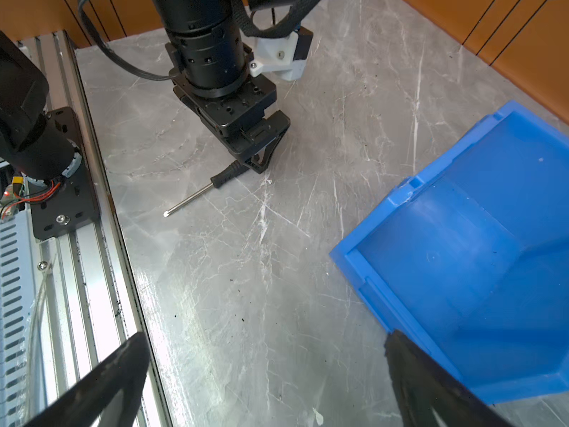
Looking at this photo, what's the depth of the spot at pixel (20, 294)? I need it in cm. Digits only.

24.1

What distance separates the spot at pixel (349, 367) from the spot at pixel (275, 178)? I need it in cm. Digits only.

22.4

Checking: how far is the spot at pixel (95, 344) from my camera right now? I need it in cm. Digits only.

23.4

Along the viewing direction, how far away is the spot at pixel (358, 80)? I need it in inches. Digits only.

17.3

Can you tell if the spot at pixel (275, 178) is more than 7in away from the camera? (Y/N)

Y.

